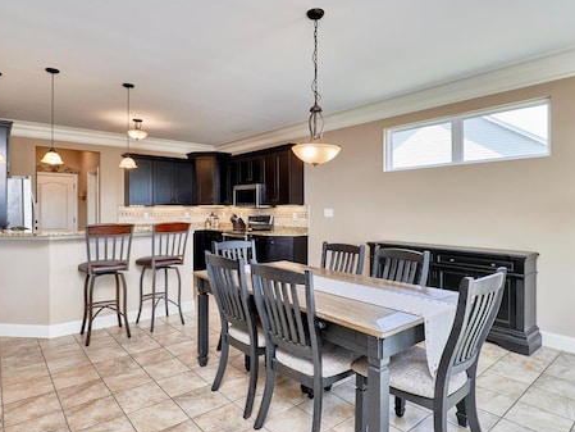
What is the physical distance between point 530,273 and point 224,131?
15.6ft

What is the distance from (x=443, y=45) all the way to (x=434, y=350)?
8.07ft

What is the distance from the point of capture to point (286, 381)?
8.59 feet

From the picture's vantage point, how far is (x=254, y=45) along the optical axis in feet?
9.53

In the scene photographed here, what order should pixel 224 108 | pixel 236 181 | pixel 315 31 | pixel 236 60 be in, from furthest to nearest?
1. pixel 236 181
2. pixel 224 108
3. pixel 236 60
4. pixel 315 31

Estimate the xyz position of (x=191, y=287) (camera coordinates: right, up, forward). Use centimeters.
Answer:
(-115, -85, 422)

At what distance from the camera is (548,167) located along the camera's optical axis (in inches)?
131

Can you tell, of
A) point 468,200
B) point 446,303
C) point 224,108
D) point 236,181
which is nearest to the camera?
point 446,303

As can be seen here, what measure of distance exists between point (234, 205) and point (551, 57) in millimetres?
5049

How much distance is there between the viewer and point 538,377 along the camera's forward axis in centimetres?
275

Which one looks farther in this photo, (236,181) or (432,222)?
(236,181)

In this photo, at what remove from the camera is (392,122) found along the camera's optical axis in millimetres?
4516

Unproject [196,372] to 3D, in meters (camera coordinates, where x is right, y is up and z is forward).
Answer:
(-0.69, -1.18, 2.70)

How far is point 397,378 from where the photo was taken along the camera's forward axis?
5.76 ft

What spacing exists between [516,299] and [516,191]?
3.38 ft

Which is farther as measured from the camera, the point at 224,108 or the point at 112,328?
the point at 224,108

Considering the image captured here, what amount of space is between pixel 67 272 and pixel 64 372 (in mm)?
1103

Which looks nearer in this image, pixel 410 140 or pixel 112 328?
pixel 112 328

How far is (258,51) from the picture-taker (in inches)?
119

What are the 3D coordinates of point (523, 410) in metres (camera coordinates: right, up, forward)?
(1.45, -1.20, 2.30)

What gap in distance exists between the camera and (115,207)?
21.0 feet

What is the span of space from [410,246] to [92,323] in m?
3.39

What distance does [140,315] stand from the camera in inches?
149
